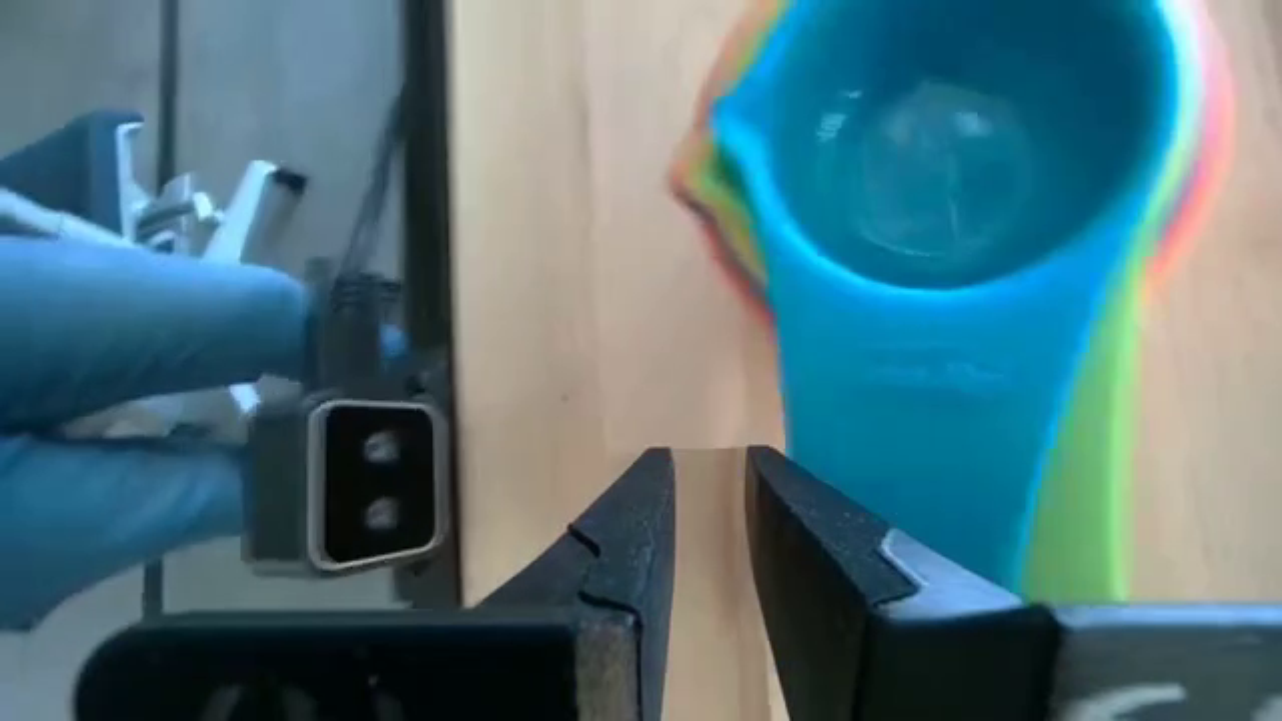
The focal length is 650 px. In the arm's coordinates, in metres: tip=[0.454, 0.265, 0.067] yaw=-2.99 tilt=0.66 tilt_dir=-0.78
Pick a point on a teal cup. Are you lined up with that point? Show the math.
Teal cup: pixel (942, 221)
Where the gripper would land if it went straight down: (801, 468)
Offset right in the picture ~ 0.037 m
Offset up in the picture ~ 0.043 m
Picture right, in the arm's axes = (cos(yaw), sin(yaw)) = (cos(-2.99), sin(-2.99)) = (-0.989, -0.151)
Picture up, in the arm's axes = (-sin(yaw), cos(yaw)) = (0.151, -0.989)
Move = offset right * picture right + offset up * picture up = 0.037 * (-0.989, -0.151) + 0.043 * (0.151, -0.989) = (-0.030, -0.048) m
Target = tip + move = (0.454, 0.265) + (-0.030, -0.048) = (0.424, 0.217) m
Distance to move = sqrt((-0.030)**2 + (-0.048)**2) = 0.057 m
Lined up (within 0.02 m)? 0.057 >= 0.02, so no
